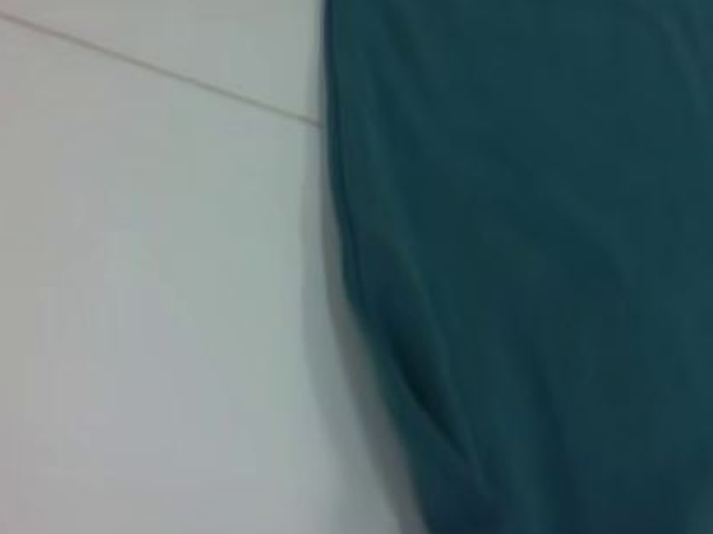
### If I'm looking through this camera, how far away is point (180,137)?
approx. 294 mm

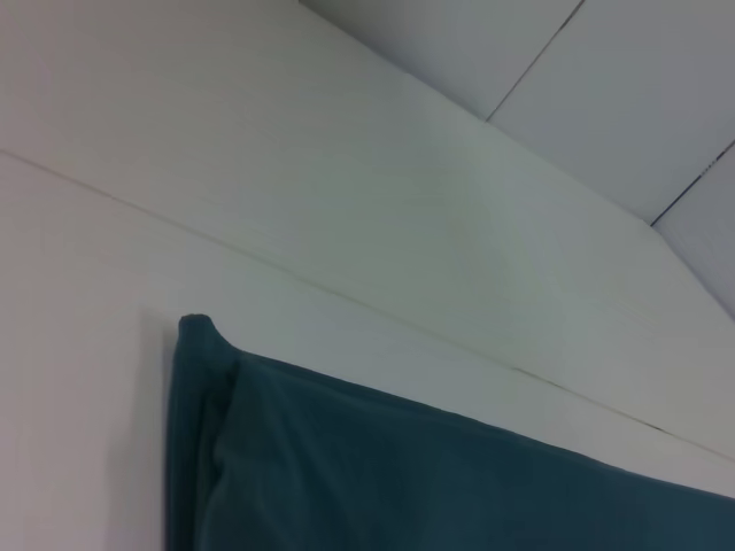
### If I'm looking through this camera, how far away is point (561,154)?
approx. 1084 mm

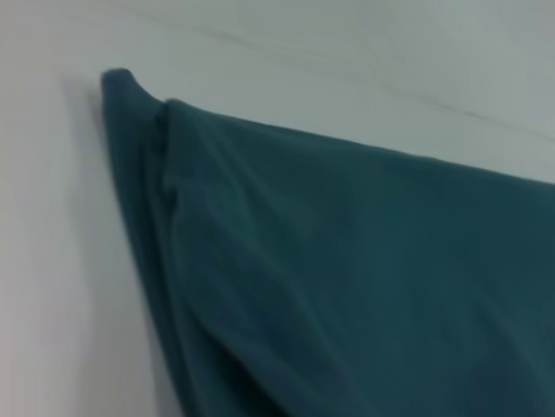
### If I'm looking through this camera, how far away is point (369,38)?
approx. 537 mm

